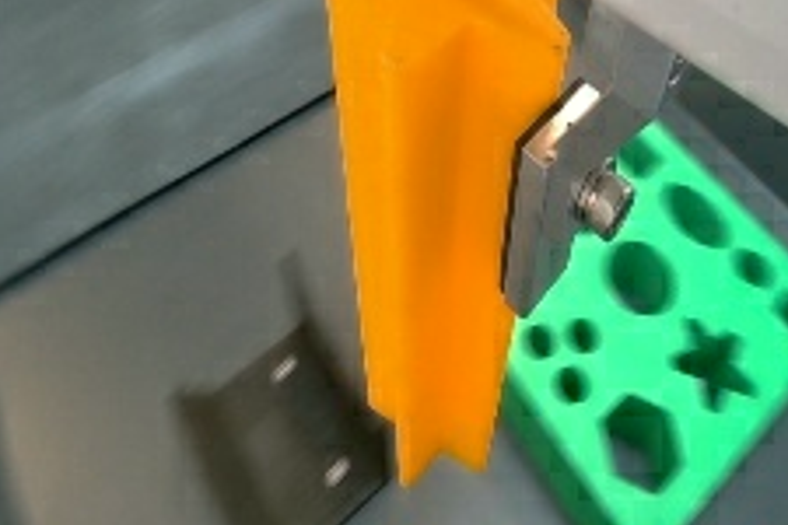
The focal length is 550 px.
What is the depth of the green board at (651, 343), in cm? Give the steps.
Actual size ≈ 23.2 cm
Edges: (546, 473), (754, 218)
Size in the image = √((754 − 546)² + (473 − 218)²) = 329 px
Depth = focal length × actual size ÷ size in the image = 550 × 23.2 ÷ 329 = 38.8 cm
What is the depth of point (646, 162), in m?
0.466
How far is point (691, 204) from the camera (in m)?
0.454
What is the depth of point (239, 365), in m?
0.423
